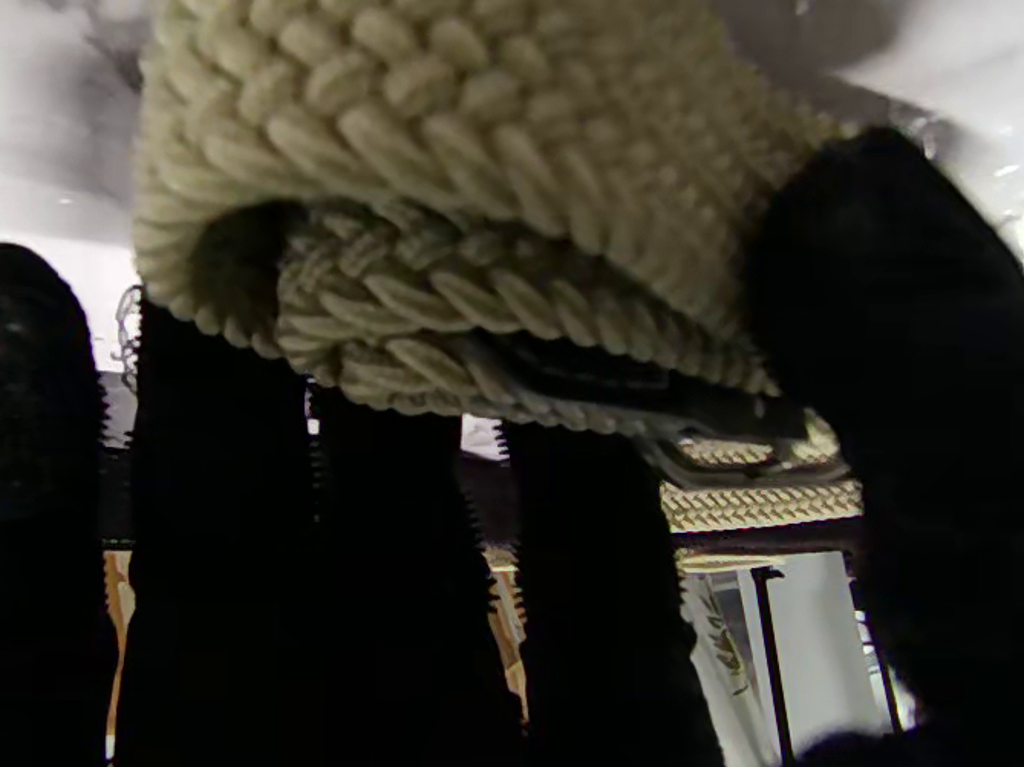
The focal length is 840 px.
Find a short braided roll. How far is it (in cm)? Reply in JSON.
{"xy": [467, 146], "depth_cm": 6.1}
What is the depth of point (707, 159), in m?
0.071
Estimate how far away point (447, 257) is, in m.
0.070
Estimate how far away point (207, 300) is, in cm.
8.6
